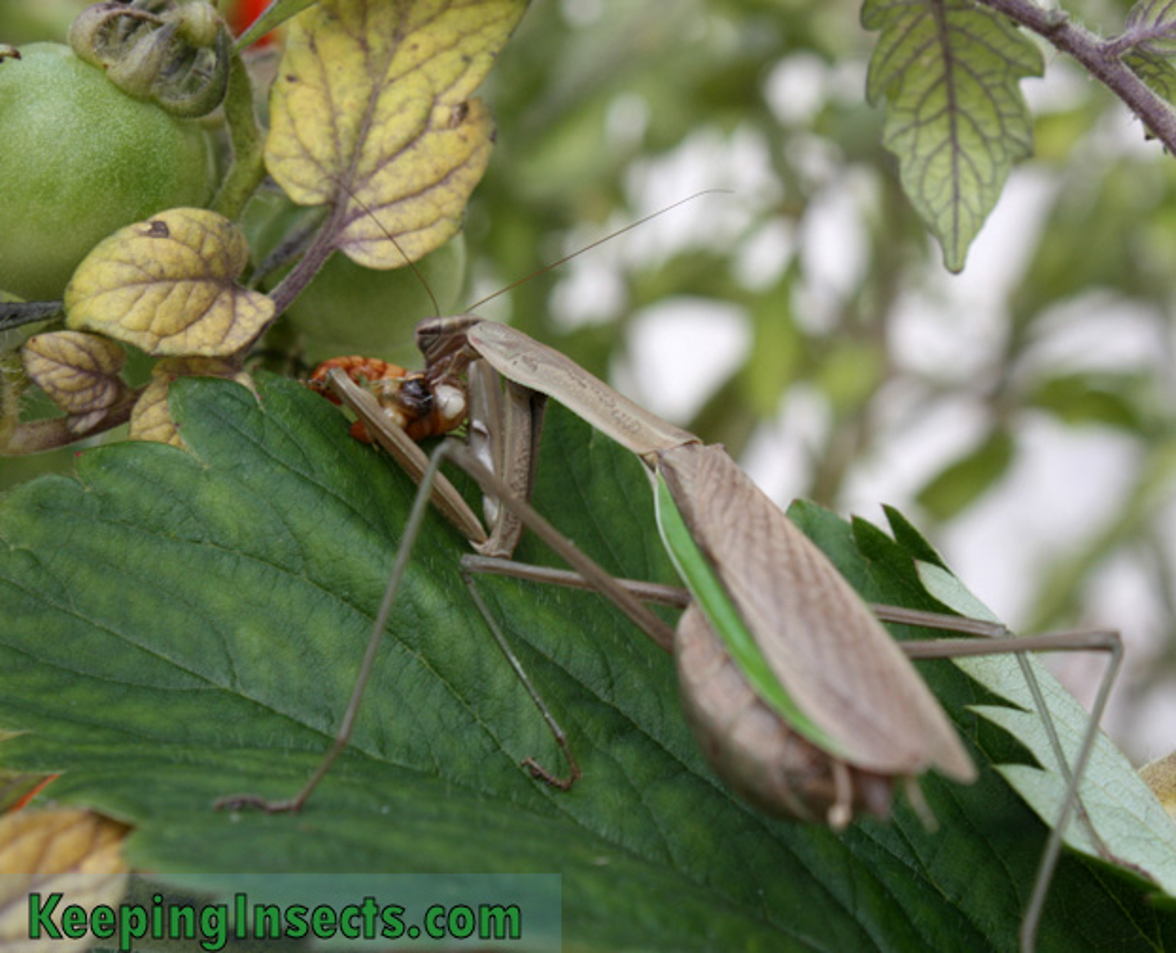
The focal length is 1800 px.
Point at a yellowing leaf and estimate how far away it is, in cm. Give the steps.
Position in the image: (171, 286)
Endpoints: (70, 284), (273, 303)
Apparent span = √((273 - 70)² + (303 - 284)²) = 204 px
Actual span ≈ 2.3 cm
Distance = focal length × actual span / apparent span = 1800 × 2.3 / 204 = 20.3 cm
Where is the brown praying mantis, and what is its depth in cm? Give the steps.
Position in the image: (738, 596)
Endpoints: (337, 362), (1063, 831)
Apparent span = √((1063 - 337)² + (831 - 362)²) = 864 px
Actual span ≈ 10.8 cm
Distance = focal length × actual span / apparent span = 1800 × 10.8 / 864 = 22.5 cm
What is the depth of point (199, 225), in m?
0.21
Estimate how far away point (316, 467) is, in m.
0.22
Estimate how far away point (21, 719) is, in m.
0.19
